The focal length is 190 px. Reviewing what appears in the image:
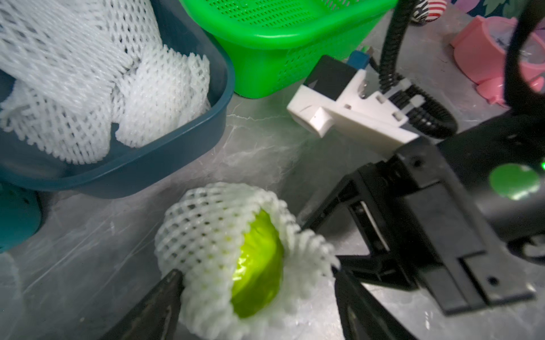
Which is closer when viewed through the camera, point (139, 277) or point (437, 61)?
point (139, 277)

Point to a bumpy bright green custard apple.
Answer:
[259, 265]

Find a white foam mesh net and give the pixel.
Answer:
[206, 235]

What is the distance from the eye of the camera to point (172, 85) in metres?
0.19

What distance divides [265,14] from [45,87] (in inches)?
11.07

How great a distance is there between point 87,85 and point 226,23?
0.400 ft

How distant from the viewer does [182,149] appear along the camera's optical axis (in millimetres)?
151

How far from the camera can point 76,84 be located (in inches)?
5.77

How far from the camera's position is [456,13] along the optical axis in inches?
15.23

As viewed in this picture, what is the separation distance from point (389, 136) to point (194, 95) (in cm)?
15.0

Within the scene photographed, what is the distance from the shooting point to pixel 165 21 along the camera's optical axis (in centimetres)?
20.5

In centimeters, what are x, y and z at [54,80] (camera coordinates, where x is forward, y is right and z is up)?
(14.0, -15.4, 6.3)

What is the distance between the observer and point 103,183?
0.13 meters

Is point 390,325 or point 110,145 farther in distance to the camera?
point 110,145

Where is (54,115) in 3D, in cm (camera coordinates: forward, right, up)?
(14.8, -16.2, 4.1)

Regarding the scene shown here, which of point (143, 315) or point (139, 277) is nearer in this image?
point (143, 315)

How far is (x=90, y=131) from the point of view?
0.16m

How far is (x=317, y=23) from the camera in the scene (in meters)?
0.14

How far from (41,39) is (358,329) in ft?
0.84
